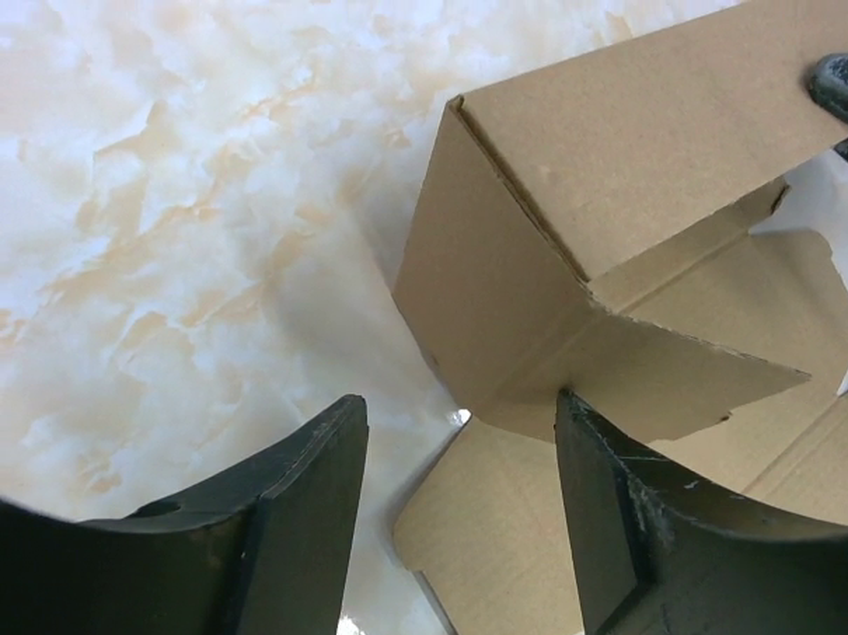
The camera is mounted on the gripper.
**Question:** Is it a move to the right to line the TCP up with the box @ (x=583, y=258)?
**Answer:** yes

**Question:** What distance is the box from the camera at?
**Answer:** 0.109 m

